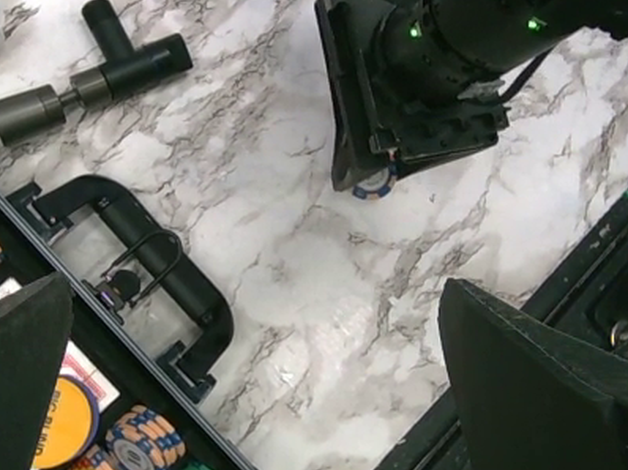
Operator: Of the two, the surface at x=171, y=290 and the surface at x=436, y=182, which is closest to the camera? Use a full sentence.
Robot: Of the surface at x=171, y=290 and the surface at x=436, y=182, the lower depth value goes to the surface at x=171, y=290.
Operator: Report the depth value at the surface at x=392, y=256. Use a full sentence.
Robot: Seen from the camera, the surface at x=392, y=256 lies at a depth of 44.5 centimetres.
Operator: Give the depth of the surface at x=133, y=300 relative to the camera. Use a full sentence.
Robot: The depth of the surface at x=133, y=300 is 35.9 centimetres.
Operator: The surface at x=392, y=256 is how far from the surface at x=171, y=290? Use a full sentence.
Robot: The distance from the surface at x=171, y=290 to the surface at x=392, y=256 is 16.0 centimetres.
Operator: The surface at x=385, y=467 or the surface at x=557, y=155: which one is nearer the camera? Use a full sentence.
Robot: Comparing how far the surface at x=385, y=467 and the surface at x=557, y=155 are from the camera, the nearer is the surface at x=385, y=467.
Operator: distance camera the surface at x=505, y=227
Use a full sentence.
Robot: From the lens, the surface at x=505, y=227 is about 47.9 centimetres away.
